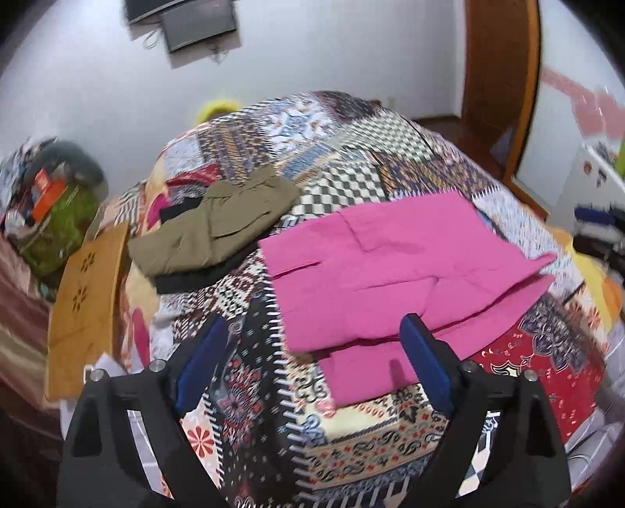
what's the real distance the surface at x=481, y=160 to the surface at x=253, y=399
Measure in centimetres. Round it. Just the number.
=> 197
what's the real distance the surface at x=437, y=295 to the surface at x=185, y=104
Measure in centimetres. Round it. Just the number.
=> 151
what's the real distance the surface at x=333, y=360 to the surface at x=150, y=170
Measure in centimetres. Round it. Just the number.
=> 161
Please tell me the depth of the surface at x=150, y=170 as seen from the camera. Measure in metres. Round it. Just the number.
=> 1.22
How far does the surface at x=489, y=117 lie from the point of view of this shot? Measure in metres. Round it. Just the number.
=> 1.44
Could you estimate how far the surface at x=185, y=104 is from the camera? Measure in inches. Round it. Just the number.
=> 41
